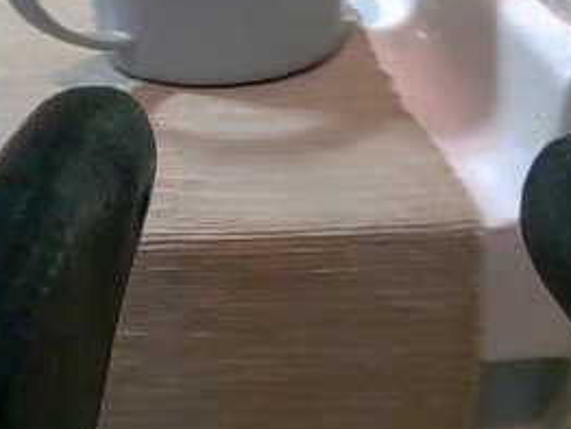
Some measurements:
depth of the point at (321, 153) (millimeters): 206
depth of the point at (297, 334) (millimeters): 196
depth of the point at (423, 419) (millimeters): 213
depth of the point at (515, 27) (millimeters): 198
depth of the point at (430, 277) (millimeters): 191
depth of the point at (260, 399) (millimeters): 205
